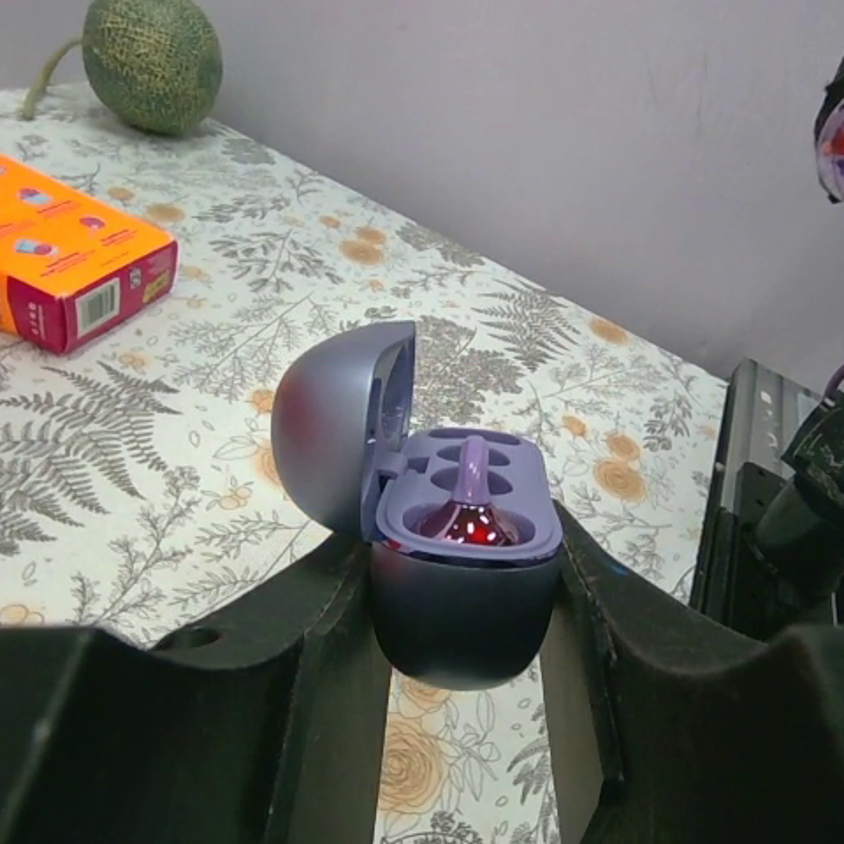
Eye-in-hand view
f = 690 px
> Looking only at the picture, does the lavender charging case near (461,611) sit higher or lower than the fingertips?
The lavender charging case near (461,611) is lower in the picture.
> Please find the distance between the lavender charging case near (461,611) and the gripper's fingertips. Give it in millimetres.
61 millimetres, roughly.
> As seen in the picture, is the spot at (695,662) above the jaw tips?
No.
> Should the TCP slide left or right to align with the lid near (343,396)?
Left for the lid near (343,396).
